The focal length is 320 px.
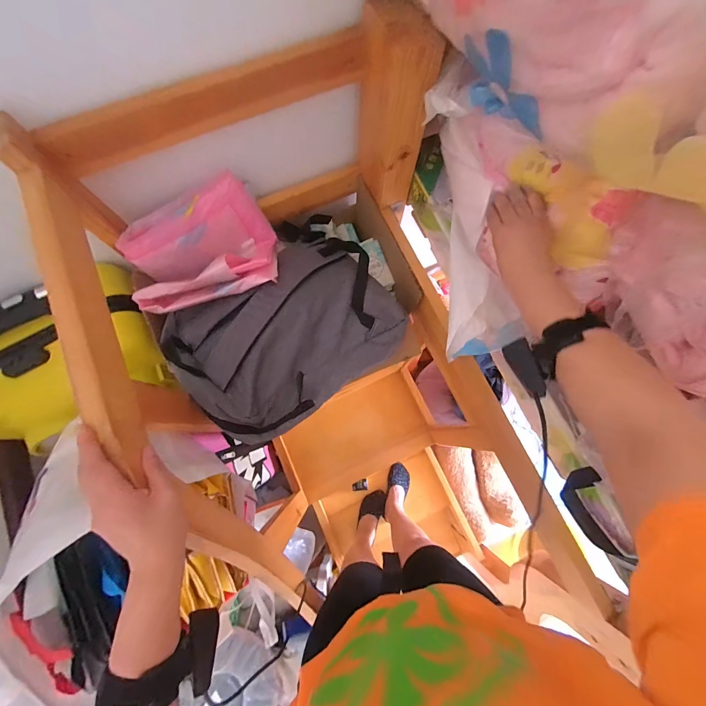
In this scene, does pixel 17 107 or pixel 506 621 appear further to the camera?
pixel 17 107

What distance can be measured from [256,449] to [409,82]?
0.93 m

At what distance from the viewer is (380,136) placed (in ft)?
1.87

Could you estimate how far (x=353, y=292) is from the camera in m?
0.63

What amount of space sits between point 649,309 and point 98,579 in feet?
2.44

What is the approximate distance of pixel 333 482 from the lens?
122.6 centimetres

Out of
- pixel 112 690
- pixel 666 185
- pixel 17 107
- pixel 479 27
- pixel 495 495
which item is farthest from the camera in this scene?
pixel 495 495

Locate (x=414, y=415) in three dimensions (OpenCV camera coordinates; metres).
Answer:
(0.240, 0.247, 1.265)

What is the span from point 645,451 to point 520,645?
0.19 meters

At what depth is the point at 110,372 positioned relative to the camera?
36.5cm

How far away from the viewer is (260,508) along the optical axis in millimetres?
870

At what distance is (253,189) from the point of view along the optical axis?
2.242 ft

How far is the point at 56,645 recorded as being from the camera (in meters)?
0.41

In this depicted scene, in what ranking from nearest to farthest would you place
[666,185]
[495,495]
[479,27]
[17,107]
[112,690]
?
[666,185] < [112,690] < [479,27] < [17,107] < [495,495]

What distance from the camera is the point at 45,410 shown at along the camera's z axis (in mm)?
627

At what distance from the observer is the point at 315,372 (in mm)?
617

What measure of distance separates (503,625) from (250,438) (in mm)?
421

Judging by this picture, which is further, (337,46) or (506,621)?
(337,46)

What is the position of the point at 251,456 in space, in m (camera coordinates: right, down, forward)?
(-0.297, 0.304, 0.945)

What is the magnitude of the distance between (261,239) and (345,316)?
26.6cm

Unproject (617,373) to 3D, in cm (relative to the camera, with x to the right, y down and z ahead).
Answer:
(23.8, 1.8, 29.0)

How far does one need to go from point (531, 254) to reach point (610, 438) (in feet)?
0.80
